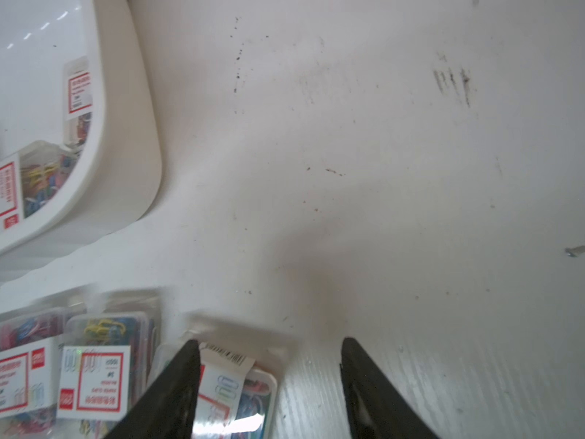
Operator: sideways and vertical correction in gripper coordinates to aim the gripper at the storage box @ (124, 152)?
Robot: 8.3 centimeters left; 5.5 centimeters up
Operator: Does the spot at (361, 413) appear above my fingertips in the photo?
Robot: no
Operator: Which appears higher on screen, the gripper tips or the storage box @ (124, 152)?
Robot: the storage box @ (124, 152)
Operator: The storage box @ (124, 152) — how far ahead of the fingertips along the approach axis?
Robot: 7.7 centimeters
